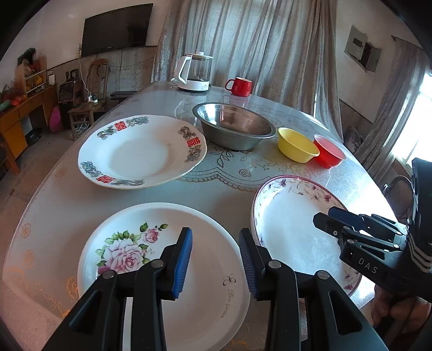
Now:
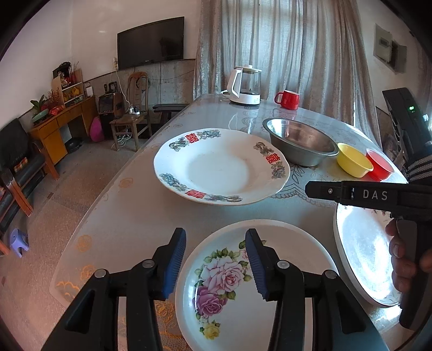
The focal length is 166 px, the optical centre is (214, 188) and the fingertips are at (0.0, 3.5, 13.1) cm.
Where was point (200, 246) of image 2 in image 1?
[99, 227]
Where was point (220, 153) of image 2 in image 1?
[146, 139]
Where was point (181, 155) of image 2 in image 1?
[108, 143]
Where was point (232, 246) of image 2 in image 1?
[133, 229]
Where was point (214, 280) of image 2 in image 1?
[116, 261]
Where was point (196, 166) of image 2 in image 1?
[120, 153]
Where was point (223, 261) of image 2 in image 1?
[125, 243]
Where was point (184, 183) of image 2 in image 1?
[102, 169]
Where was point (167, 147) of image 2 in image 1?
[95, 136]
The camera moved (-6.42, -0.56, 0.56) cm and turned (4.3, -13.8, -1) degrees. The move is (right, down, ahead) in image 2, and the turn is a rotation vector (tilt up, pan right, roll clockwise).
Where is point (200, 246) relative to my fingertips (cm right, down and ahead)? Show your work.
Same point in image 1: (99, 227)
Lens distortion: too large to triangulate
Estimated depth ≈ 14.1 cm
Right of the camera ≈ -1.3 cm
Down from the camera ≈ 5.2 cm
Offset = (right, down, depth) - fingertips = (-1.3, 5.2, 14.1) - (0.0, 3.5, 13.1) = (-1.3, 1.7, 1.0) cm
Between the fingers? no
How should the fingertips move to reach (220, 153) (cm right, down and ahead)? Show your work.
Same point in image 1: (146, 139)
Lens distortion: too large to triangulate
Estimated depth ≈ 29.5 cm
Right of the camera ≈ 1.1 cm
Down from the camera ≈ -6.4 cm
Offset = (right, down, depth) - fingertips = (1.1, -6.4, 29.5) - (0.0, 3.5, 13.1) = (1.1, -9.9, 16.4) cm
Between the fingers? no
